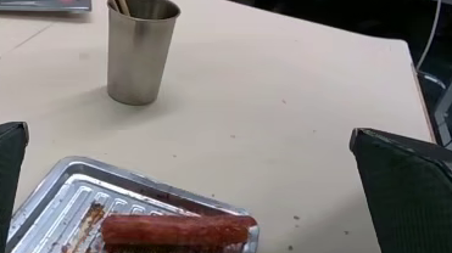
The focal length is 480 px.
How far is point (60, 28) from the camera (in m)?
0.562
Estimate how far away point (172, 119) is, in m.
0.426
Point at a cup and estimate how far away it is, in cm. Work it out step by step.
Pixel: (139, 37)
Endpoints: (109, 49), (169, 50)
Size in the image = √((169 − 109)² + (50 − 49)²) = 60 px
Real size ≈ 5.2 cm
Depth = focal length × real size ÷ size in the image = 480 × 5.2 ÷ 60 = 41.6 cm
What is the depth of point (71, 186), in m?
0.330
